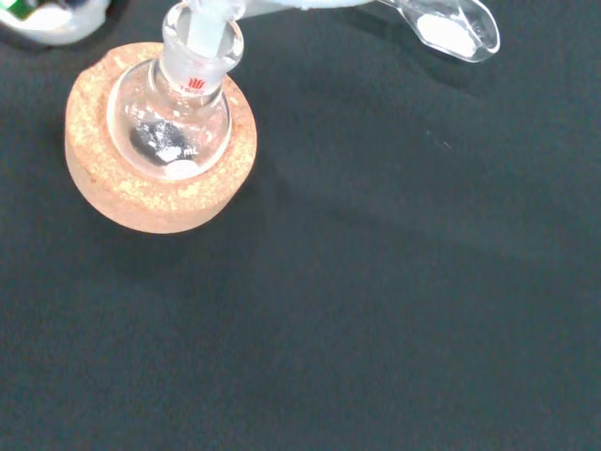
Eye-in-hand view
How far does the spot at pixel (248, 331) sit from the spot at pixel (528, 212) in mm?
191 mm
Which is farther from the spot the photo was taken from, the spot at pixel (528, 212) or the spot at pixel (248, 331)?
The spot at pixel (528, 212)
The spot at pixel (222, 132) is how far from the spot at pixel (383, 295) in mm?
118 mm
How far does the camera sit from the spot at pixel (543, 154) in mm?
368 mm
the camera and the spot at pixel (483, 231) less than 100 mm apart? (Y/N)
N
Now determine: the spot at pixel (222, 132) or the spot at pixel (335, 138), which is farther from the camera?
The spot at pixel (335, 138)
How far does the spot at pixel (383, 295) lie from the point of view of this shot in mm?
292 mm
